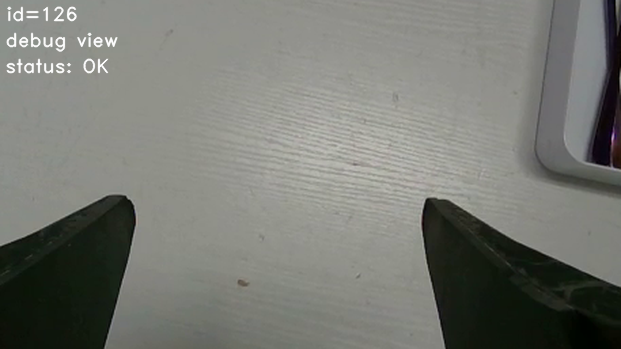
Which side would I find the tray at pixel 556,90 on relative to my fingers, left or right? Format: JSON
{"result": "right"}
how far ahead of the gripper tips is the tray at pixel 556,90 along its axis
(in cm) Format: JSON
{"result_cm": 16}
